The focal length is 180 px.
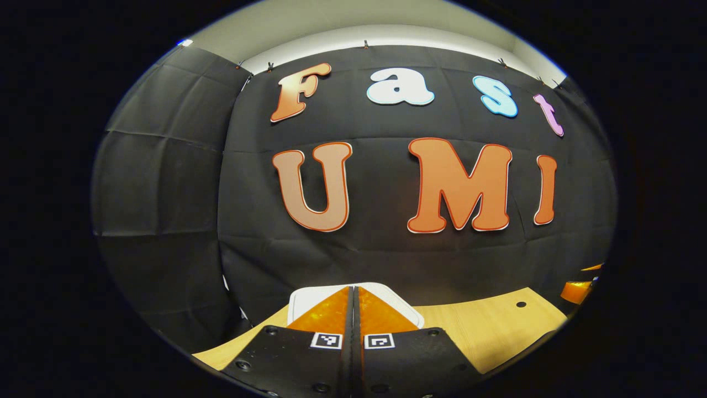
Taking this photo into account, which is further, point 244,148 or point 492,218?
point 244,148

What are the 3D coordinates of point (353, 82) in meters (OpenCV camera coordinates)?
(-0.001, -0.559, 0.565)

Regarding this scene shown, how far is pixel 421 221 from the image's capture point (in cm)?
52.5

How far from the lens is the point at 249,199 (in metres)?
0.655

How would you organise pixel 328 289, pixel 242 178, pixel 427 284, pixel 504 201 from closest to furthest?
pixel 328 289 < pixel 504 201 < pixel 427 284 < pixel 242 178

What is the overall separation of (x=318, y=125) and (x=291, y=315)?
65.7cm

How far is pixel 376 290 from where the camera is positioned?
0.369 metres

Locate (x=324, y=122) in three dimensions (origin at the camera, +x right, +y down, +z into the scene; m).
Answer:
(-0.106, -0.333, 0.586)

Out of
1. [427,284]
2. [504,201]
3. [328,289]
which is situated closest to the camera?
[328,289]

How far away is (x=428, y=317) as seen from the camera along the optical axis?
1.734ft

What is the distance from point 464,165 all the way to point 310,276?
76.9 centimetres

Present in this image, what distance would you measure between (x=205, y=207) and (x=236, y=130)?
0.429 meters

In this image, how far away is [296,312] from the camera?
27.0cm

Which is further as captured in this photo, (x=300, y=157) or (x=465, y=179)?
(x=300, y=157)

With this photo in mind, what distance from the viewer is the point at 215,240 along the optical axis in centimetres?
62.2

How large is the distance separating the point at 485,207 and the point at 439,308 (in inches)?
20.52

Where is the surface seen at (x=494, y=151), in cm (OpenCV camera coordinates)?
(46.7, -19.4, 42.6)

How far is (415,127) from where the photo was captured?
49.7 centimetres

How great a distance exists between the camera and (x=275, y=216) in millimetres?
673

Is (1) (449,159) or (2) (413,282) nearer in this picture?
(1) (449,159)

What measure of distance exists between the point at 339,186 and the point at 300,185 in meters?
0.168

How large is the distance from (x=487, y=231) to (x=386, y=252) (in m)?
0.375

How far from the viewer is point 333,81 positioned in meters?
0.588
